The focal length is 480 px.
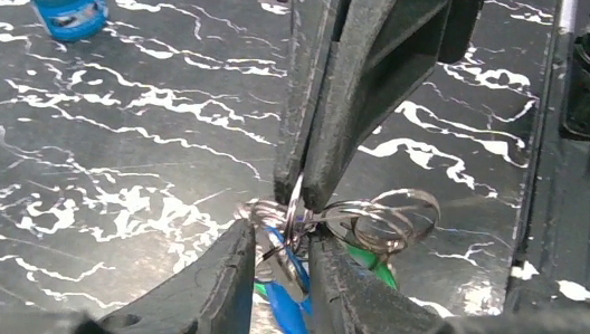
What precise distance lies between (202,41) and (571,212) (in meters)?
0.35

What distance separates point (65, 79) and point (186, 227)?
205 millimetres

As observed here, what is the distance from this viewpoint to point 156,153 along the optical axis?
395 millimetres

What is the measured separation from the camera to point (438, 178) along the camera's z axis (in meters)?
0.37

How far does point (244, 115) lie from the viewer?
16.32 inches

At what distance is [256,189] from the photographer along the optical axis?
1.218 ft

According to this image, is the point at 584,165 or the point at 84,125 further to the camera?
the point at 84,125

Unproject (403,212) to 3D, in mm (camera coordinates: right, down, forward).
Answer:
(78, 33, 349)

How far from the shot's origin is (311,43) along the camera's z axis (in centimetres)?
11.6

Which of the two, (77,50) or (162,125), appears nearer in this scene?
(162,125)

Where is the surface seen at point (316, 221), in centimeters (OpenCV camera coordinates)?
(0.6, 1.5, 13.4)

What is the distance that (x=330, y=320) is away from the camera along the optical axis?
8.8cm

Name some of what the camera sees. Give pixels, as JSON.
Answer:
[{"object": "keys", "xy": [288, 308]}]

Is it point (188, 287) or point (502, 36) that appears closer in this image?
point (188, 287)

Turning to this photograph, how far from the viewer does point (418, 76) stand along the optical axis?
6.14 inches

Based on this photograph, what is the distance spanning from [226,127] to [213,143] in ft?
0.06

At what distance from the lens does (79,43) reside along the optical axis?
47.6cm

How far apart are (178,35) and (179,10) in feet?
0.12
